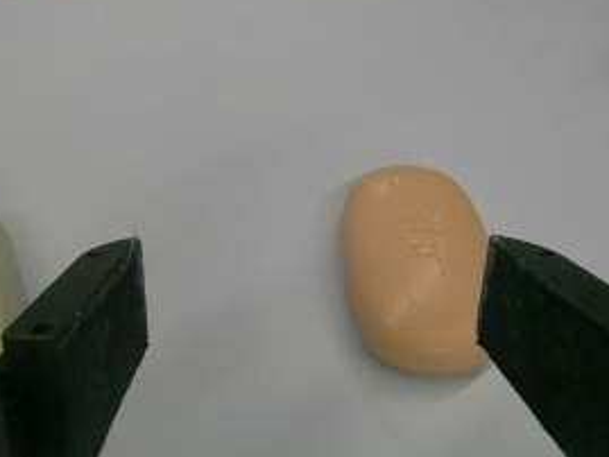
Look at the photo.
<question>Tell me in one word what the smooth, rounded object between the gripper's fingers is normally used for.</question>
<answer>Washing</answer>
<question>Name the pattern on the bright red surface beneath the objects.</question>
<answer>The surface is plain pale grey, not red.</answer>
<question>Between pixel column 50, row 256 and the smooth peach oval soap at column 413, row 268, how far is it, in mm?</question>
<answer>About 149 mm, straight-line.</answer>
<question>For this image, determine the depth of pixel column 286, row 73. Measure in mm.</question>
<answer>Close to 278 mm.</answer>
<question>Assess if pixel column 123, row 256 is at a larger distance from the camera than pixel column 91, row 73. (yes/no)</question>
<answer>no</answer>
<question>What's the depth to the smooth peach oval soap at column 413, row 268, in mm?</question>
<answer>183 mm from the camera.</answer>
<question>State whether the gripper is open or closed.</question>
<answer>Open</answer>
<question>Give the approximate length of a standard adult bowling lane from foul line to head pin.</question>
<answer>About 18 metres (60 feet)</answer>
